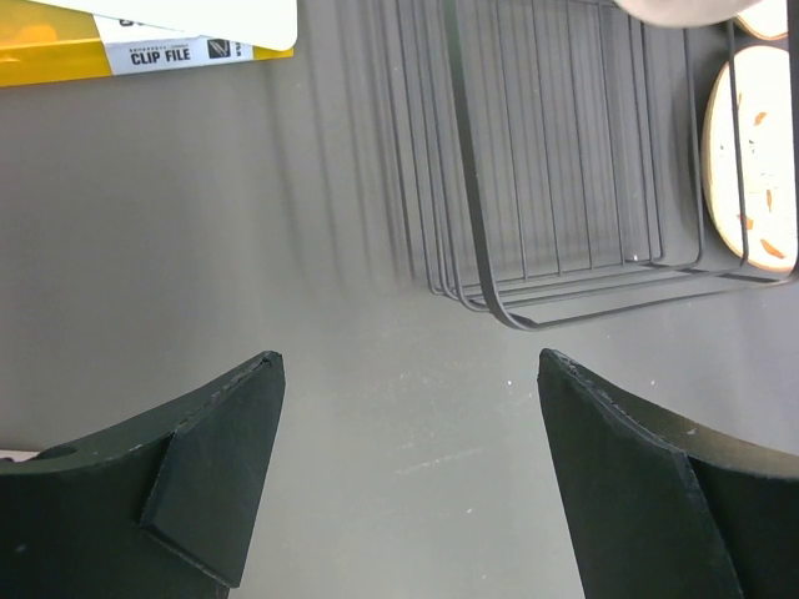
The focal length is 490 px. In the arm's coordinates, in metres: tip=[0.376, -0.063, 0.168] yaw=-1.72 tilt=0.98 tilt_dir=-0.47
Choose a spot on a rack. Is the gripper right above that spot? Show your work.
Rack: pixel (556, 111)
Spot straight below the gripper: (303, 343)
Offset right in the picture ≈ 0.185 m
Offset up in the picture ≈ 0.168 m
Picture right, in the arm's axes = (cos(yaw), sin(yaw)) = (cos(-1.72), sin(-1.72)) = (-0.149, -0.989)
Picture up, in the arm's axes = (-sin(yaw), cos(yaw)) = (0.989, -0.149)
Move = offset right * picture right + offset up * picture up = 0.185 * (-0.149, -0.989) + 0.168 * (0.989, -0.149) = (0.139, -0.208) m
Target = tip + move = (0.376, -0.063) + (0.139, -0.208) = (0.515, -0.271) m
Distance to move = sqrt(0.139^2 + (-0.208)^2) = 0.250 m
Lined up (within 0.02 m)? 0.250 >= 0.02, so no
